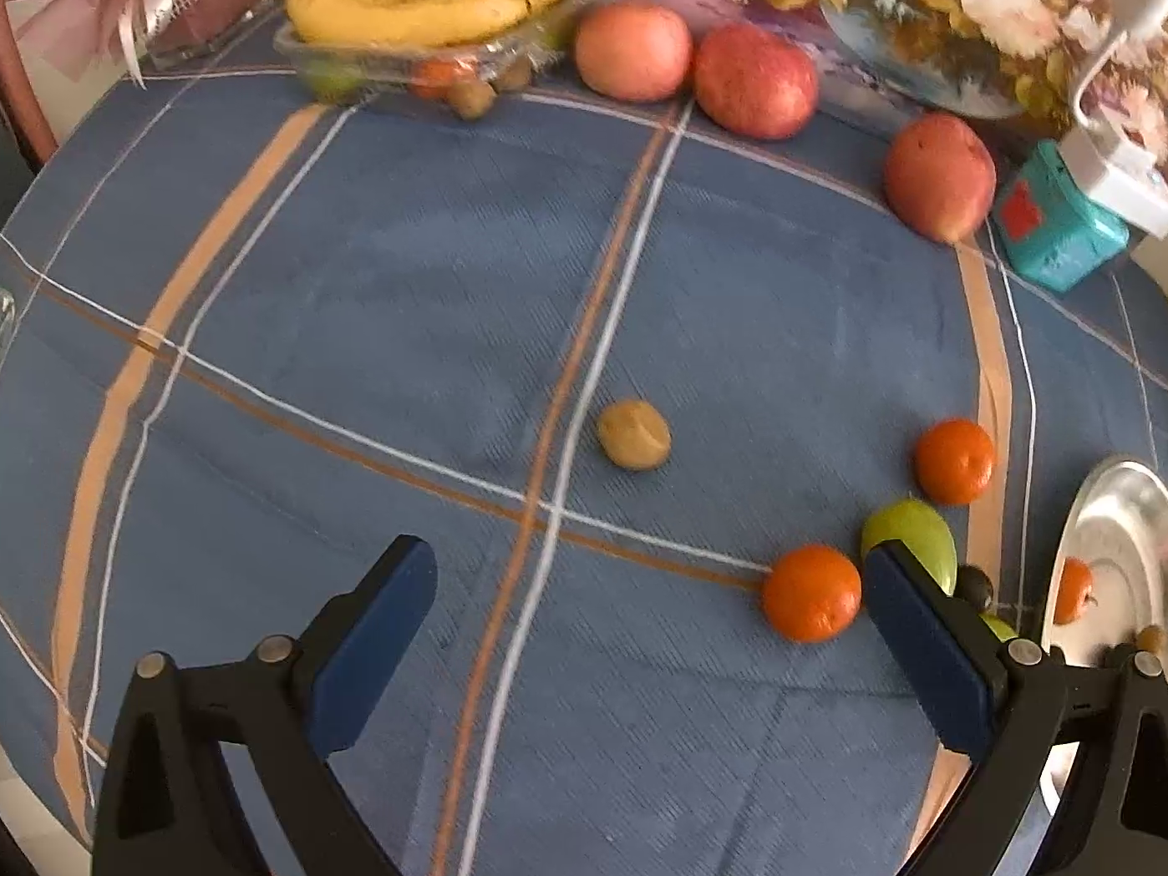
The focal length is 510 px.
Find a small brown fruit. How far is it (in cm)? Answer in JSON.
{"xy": [633, 433], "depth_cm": 18.3}
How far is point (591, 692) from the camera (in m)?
0.16
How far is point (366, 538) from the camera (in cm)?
16.7
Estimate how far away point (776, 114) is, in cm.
26.4
